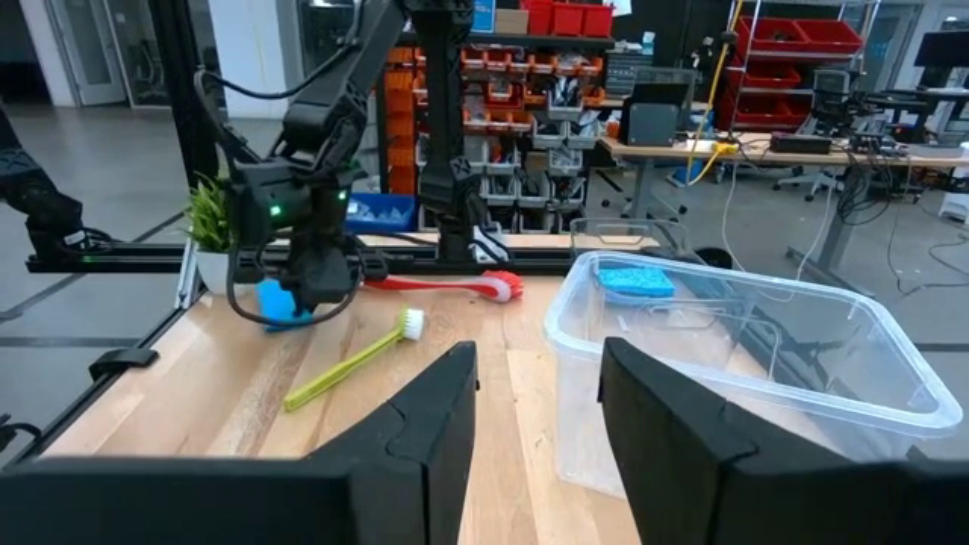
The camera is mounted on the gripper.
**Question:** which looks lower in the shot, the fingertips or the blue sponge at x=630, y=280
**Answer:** the fingertips

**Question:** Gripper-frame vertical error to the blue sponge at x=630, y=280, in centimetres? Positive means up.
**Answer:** -12.1

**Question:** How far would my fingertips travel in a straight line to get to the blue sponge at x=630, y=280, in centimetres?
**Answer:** 40.1

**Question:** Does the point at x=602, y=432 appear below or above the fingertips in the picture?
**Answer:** below

